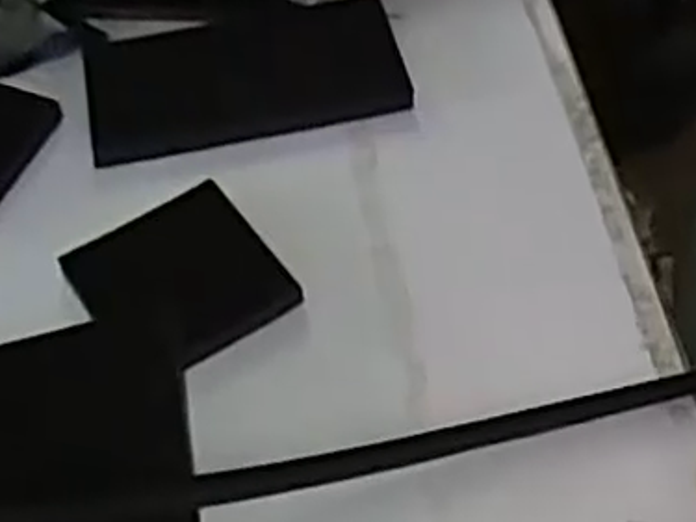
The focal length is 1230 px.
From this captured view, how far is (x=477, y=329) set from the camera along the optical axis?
2.027 ft

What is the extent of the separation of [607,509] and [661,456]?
0.04 metres

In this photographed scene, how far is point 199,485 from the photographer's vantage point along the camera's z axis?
20.83 inches

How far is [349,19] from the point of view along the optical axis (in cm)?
74.7

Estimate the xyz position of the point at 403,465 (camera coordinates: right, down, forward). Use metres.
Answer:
(0.024, 0.090, 0.545)

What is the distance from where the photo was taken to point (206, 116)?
0.70m

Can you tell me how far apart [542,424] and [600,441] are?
0.03m

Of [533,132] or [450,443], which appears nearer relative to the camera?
[450,443]

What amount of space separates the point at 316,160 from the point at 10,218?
0.557 feet

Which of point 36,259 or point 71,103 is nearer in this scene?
point 36,259

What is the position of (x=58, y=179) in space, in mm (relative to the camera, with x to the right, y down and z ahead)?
(-162, -46, 687)

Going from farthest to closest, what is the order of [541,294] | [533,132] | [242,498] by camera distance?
[533,132] → [541,294] → [242,498]

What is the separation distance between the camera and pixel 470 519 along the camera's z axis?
53.8 centimetres

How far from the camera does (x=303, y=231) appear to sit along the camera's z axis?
635mm

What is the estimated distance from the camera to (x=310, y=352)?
607 mm

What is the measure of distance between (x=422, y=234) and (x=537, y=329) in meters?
0.08

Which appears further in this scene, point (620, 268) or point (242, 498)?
point (620, 268)

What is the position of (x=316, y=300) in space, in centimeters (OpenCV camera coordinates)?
(-1.6, 1.9, 61.7)

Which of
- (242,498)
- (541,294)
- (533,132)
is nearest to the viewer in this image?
(242,498)

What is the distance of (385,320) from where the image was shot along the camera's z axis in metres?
0.62

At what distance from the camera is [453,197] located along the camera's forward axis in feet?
2.17

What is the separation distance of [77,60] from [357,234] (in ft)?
0.68

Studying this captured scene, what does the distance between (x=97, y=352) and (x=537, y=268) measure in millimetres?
224
